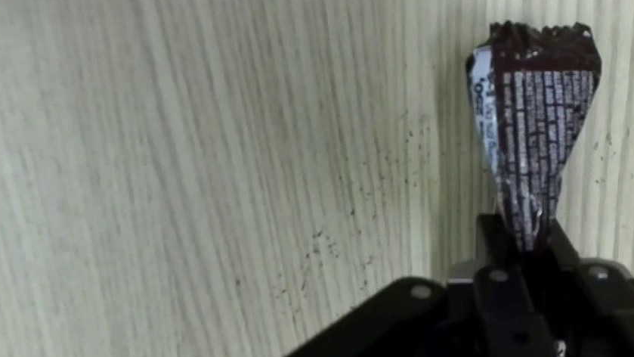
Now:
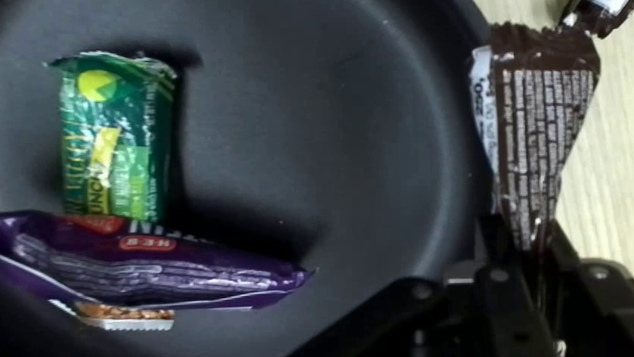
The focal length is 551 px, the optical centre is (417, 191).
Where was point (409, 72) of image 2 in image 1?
out of view
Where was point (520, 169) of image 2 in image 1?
moved
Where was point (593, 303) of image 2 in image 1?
on the gripper
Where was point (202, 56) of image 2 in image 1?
out of view
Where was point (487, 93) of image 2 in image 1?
moved
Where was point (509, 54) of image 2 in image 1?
moved
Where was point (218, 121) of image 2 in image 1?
out of view
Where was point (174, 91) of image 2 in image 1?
out of view
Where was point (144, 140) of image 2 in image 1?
out of view
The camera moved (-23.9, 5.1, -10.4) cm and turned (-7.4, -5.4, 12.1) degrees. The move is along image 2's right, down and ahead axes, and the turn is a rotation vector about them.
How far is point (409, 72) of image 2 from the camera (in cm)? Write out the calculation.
Same point in image 1: out of view, so can't triangulate
Depth by eye ≈ 26.4 cm
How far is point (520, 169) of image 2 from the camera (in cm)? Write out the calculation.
Same point in image 1: it moved, so can't triangulate
Depth by eye ≈ 14.1 cm
